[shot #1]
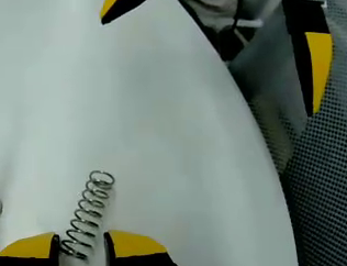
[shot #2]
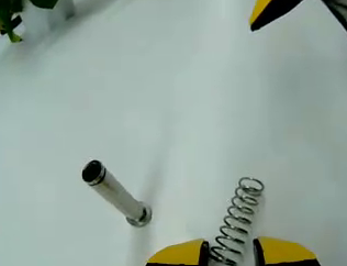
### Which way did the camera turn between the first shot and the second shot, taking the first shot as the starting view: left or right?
Left.

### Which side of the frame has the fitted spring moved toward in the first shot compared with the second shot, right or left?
Left.

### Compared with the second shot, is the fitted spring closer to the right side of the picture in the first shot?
No.

